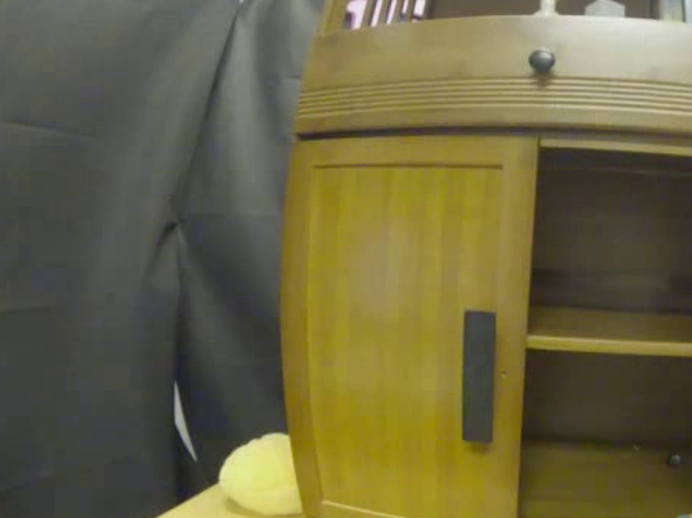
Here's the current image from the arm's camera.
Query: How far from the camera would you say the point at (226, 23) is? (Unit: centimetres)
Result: 133.5 centimetres
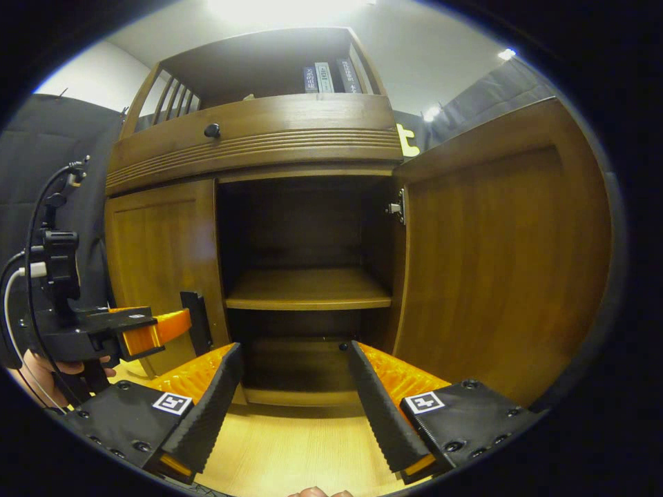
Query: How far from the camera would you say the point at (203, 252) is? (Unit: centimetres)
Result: 29.4 centimetres
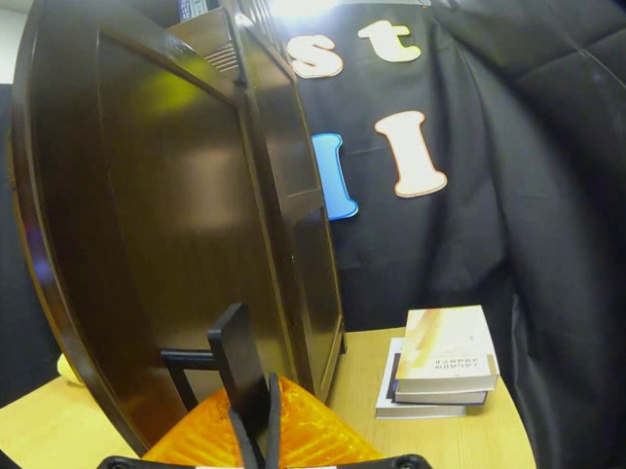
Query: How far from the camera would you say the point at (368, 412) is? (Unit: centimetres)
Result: 47.6 centimetres
